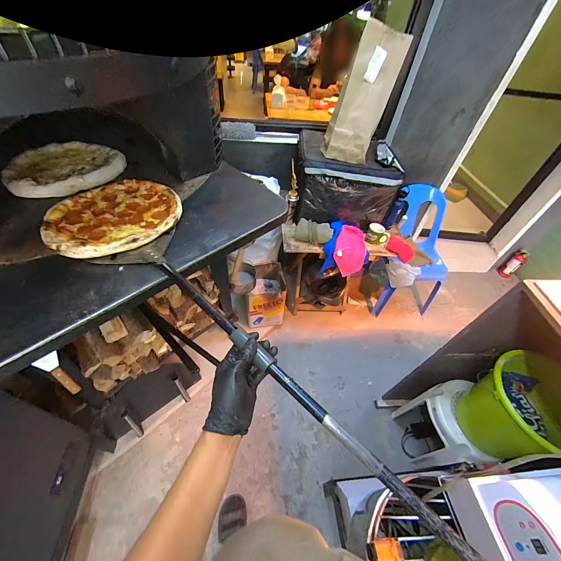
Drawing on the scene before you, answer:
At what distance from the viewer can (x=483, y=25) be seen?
3.493 ft

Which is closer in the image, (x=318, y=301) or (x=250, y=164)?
(x=250, y=164)

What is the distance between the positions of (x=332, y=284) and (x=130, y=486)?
1.493 meters

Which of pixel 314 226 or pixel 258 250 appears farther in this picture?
pixel 258 250

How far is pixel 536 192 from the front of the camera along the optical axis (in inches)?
78.03

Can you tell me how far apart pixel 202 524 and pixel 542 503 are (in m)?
0.702

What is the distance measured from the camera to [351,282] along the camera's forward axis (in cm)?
193.5

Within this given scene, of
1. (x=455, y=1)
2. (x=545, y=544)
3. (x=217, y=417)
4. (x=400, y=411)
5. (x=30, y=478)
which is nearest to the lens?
(x=217, y=417)

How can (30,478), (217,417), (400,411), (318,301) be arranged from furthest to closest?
(318,301) > (400,411) > (30,478) > (217,417)

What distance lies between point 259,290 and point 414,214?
115.3cm

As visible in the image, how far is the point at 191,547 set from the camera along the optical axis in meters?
0.314

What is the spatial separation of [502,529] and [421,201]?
157.4 centimetres

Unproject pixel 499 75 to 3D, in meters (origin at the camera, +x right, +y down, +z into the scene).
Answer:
(1.052, -0.984, 1.273)

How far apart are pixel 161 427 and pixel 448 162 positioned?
7.222 feet

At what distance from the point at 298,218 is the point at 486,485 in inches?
46.68

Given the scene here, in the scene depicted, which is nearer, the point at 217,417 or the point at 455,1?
the point at 217,417

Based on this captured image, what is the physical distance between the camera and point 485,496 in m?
0.616

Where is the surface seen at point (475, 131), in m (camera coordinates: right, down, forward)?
(1.066, -0.813, 1.449)

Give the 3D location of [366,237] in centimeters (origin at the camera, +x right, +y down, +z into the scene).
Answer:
(45.6, -22.6, 141.2)

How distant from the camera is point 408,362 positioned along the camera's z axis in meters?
1.740

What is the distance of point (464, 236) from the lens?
2320 millimetres

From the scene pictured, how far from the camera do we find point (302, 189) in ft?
4.286

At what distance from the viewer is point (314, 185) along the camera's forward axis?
1.279 m
